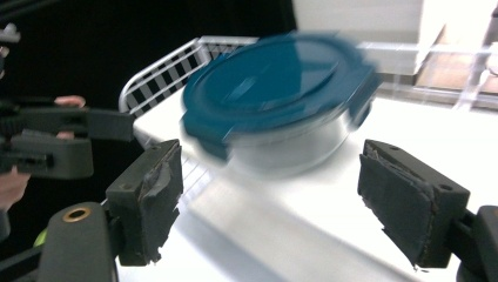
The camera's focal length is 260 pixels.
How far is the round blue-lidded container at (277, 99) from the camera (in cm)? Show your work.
True span ≈ 12.9 cm
Edge pixels: (199, 141), (372, 64)
Span in pixels = √((372 − 199)² + (141 − 64)²) = 189 px
Distance = focal length × true span / span in pixels = 260 × 12.9 / 189 = 17.7 cm
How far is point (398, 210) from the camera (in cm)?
7.9
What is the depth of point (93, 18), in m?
0.975
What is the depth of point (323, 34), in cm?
23.3
